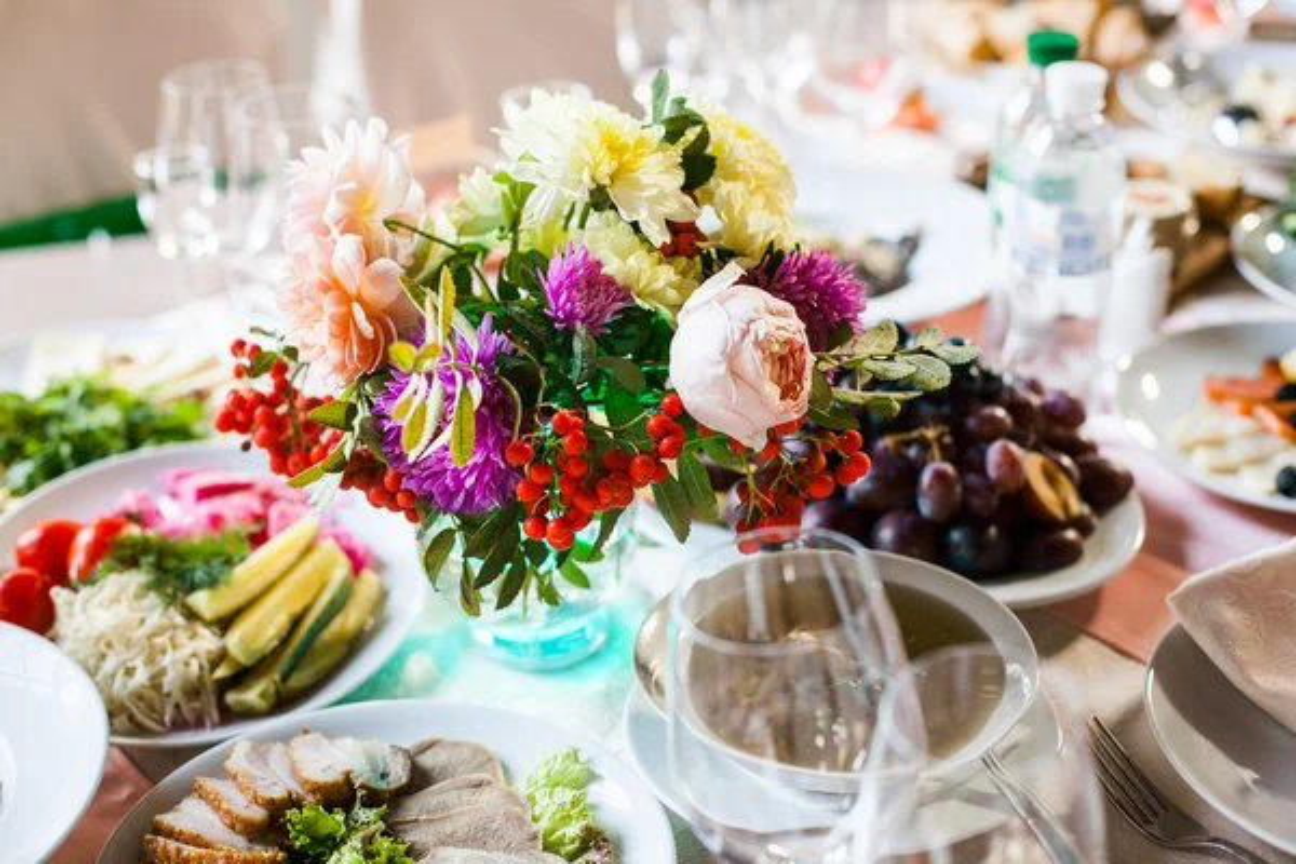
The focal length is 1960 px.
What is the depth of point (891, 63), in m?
1.609
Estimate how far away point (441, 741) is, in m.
0.947
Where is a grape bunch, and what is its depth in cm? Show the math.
Pixel: (979, 480)
Edges: (806, 510), (1122, 467)
Apparent span = sqrt((1122 - 806)^2 + (510 - 467)^2) = 319 px
Actual span ≈ 17.4 cm
Distance = focal length * actual span / apparent span = 1960 * 17.4 / 319 = 106.9 cm
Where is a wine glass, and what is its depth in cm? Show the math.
Pixel: (208, 126)
Edges: (204, 61), (217, 253)
Apparent span = sqrt((217 - 204)^2 + (253 - 61)^2) = 192 px
Actual span ≈ 13.2 cm
Distance = focal length * actual span / apparent span = 1960 * 13.2 / 192 = 134.8 cm
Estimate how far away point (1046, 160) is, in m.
1.313
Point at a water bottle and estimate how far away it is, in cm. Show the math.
Pixel: (1061, 230)
Edges: (1053, 385), (1078, 65)
Apparent span = sqrt((1078 - 1053)^2 + (385 - 65)^2) = 321 px
Actual span ≈ 21.4 cm
Distance = focal length * actual span / apparent span = 1960 * 21.4 / 321 = 130.7 cm
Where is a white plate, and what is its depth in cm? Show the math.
Pixel: (1003, 590)
Edges: (636, 525), (1128, 560)
Apparent span = sqrt((1128 - 636)^2 + (560 - 525)^2) = 493 px
Actual span ≈ 27.1 cm
Distance = focal length * actual span / apparent span = 1960 * 27.1 / 493 = 107.7 cm
